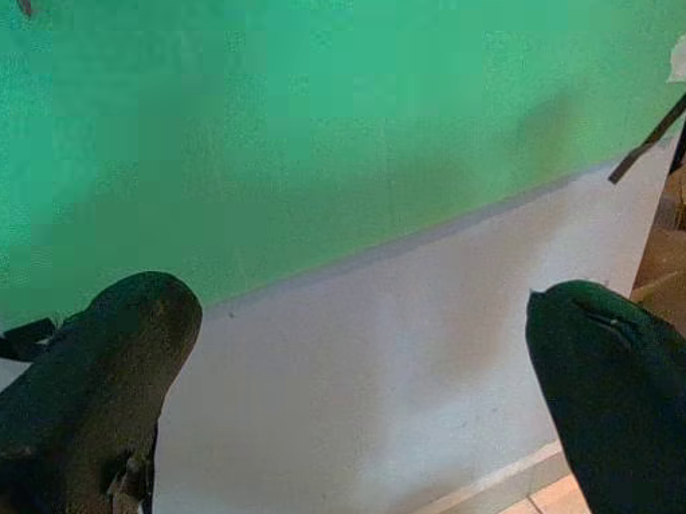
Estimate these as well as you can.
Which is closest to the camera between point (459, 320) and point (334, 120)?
point (334, 120)
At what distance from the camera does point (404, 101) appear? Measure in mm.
373
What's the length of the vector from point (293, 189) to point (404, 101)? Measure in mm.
96
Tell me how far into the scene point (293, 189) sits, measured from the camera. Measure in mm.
374
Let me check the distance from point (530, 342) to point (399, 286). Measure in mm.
377
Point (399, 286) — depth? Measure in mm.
479
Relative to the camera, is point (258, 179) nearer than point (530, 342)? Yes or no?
No
